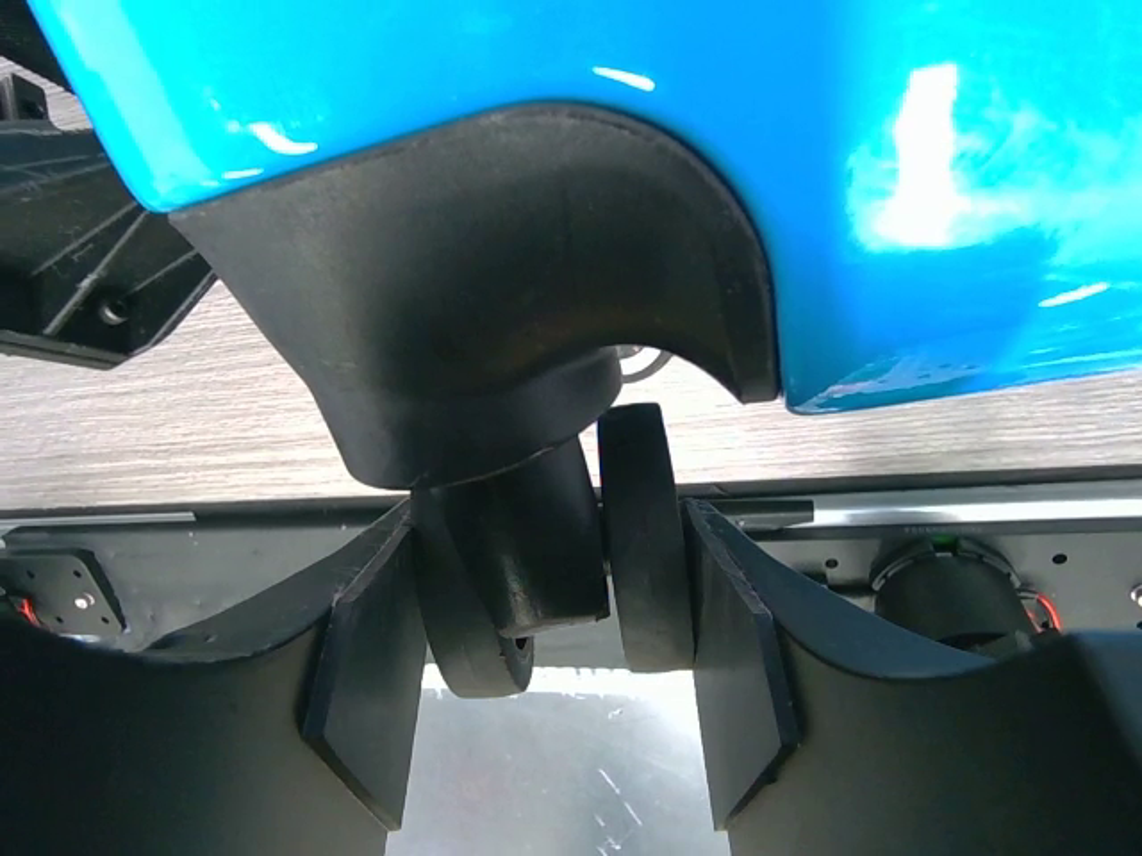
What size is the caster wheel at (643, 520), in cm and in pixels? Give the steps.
Real size: about 4.8 cm
Endpoints: (631, 405), (659, 671)
Size in pixels = sqrt((659 - 631)^2 + (671 - 405)^2) = 267 px
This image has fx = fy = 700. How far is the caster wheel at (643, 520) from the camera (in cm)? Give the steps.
Depth = focal length * real size / size in pixels = 700 * 4.8 / 267 = 12.6 cm
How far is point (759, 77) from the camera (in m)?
0.061
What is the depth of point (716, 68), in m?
0.062
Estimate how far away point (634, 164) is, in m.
0.068
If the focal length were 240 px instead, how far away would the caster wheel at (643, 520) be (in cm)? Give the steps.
Depth = focal length * real size / size in pixels = 240 * 4.8 / 267 = 4.3 cm
